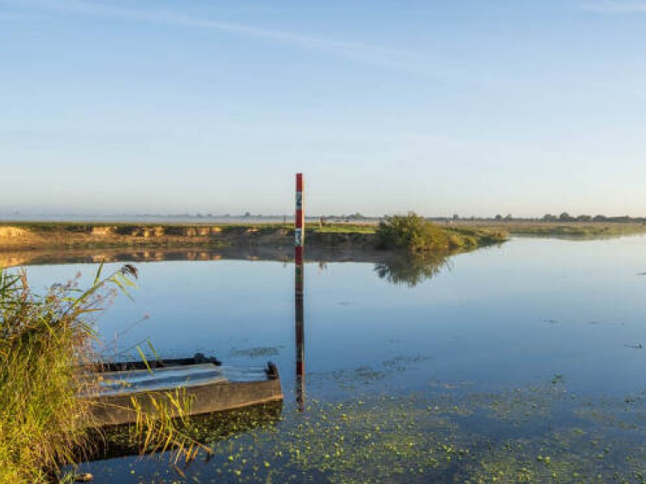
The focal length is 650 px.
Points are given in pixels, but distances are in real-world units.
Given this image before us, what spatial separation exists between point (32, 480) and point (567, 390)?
35.7 ft

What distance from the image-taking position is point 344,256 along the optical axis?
211 ft

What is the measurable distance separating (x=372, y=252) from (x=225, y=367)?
53.8 meters

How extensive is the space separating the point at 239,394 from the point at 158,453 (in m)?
2.33

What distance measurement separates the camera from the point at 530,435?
1176 cm

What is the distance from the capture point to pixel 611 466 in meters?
9.95

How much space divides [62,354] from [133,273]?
5.36 feet

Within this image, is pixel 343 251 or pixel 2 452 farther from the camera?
pixel 343 251

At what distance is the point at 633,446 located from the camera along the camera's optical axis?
10805mm

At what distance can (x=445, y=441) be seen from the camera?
11.7 m

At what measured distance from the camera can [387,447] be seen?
11538mm

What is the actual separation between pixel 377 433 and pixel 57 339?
569cm

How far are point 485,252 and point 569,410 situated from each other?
59187 millimetres

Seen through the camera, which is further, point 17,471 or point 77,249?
point 77,249

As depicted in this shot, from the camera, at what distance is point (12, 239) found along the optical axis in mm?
73030

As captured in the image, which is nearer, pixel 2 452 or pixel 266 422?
pixel 2 452

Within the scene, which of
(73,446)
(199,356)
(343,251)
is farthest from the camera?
(343,251)

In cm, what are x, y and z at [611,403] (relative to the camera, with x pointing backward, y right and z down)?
(-1351, 633, 358)

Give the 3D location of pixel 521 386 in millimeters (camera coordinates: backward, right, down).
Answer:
(-15417, 4868, 3547)

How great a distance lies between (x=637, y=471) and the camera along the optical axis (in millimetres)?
9665

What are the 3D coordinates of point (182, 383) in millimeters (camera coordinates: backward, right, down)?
(-13892, -2700, 2830)

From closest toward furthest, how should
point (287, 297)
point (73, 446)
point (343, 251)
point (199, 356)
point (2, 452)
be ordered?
point (2, 452)
point (73, 446)
point (199, 356)
point (287, 297)
point (343, 251)

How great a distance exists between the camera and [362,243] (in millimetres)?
74351
